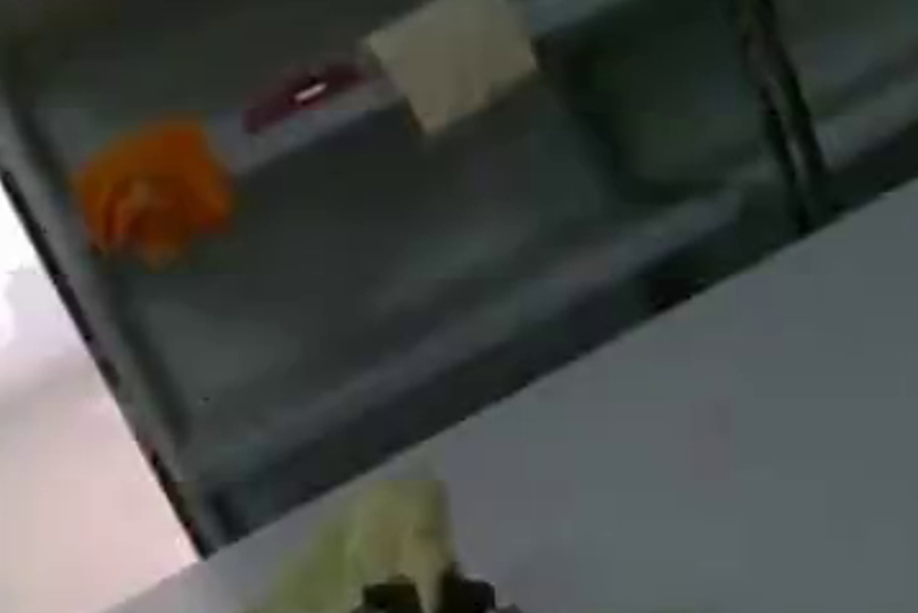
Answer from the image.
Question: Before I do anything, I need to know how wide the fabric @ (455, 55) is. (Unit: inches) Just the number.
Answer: 7.8

